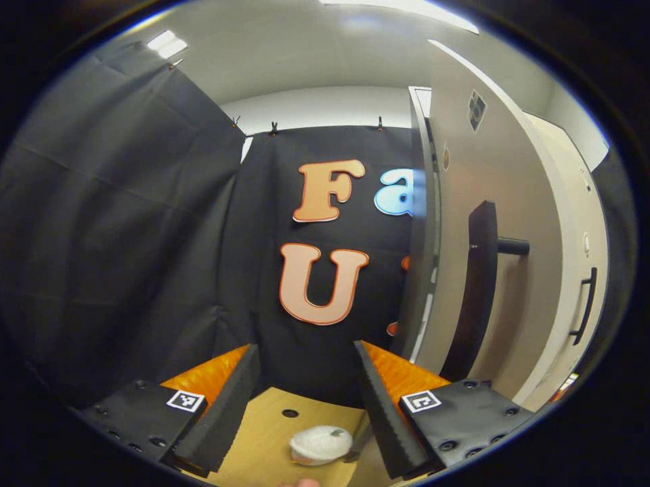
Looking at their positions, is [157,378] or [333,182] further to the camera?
[333,182]

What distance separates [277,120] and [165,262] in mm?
1057

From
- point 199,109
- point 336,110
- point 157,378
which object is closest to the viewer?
point 157,378

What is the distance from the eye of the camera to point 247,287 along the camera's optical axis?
31.93 inches

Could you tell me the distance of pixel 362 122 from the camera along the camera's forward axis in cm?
99.6

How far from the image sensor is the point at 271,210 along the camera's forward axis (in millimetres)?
874

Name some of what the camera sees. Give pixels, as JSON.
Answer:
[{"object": "table", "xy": [261, 439]}]

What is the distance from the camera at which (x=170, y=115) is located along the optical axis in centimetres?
45.9

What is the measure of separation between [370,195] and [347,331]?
0.56 metres

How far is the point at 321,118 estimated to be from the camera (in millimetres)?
1037

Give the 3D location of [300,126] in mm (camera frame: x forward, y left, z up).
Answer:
(1046, 120, 744)

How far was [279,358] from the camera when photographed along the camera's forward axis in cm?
76.6

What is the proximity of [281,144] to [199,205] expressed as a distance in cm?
53.5

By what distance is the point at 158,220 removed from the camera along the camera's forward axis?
519 mm

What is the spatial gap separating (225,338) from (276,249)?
1.575 feet

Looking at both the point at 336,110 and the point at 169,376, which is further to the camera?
the point at 336,110

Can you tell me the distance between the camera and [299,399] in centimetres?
65.9

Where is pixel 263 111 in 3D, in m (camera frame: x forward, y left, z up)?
(1.110, 0.372, 0.974)
